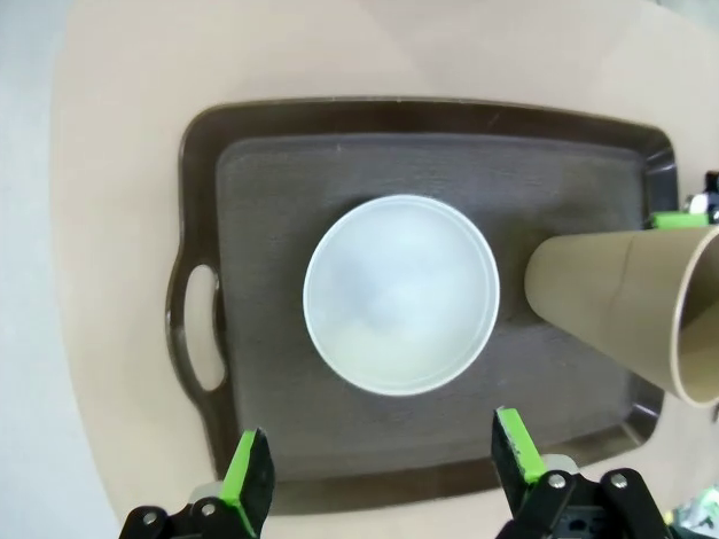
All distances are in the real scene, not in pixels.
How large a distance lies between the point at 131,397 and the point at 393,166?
0.814ft

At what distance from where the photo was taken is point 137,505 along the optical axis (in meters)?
0.261

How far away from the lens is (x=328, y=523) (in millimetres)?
302

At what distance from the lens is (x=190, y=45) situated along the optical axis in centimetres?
24.2

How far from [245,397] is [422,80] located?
0.260m

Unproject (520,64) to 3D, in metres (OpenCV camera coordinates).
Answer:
(0.133, -0.170, 0.299)

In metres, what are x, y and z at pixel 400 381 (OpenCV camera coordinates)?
(0.027, 0.073, 0.265)

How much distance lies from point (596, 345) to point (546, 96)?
0.208 metres

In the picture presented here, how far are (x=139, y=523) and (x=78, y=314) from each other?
8.56 inches

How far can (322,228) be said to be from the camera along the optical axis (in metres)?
0.276

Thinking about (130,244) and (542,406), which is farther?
(542,406)

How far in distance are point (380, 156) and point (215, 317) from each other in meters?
0.156

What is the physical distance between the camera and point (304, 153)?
10.55 inches

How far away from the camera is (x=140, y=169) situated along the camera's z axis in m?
0.244

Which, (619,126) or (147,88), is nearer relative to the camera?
(147,88)

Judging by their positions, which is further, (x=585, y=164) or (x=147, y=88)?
(x=585, y=164)

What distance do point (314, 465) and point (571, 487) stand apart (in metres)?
0.243

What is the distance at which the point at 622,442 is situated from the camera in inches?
13.60

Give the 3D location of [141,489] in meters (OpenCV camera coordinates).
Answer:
(-0.170, 0.170, 0.261)

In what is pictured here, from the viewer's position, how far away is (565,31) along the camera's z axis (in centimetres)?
30.8

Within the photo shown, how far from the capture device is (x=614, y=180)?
33.0cm
